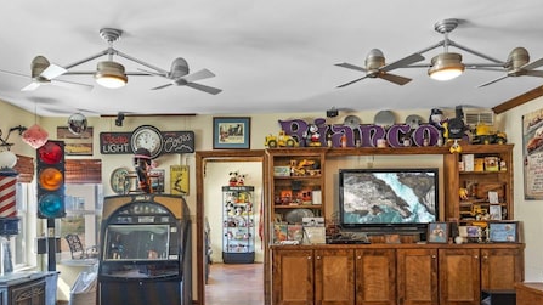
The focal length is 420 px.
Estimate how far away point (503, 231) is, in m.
4.93
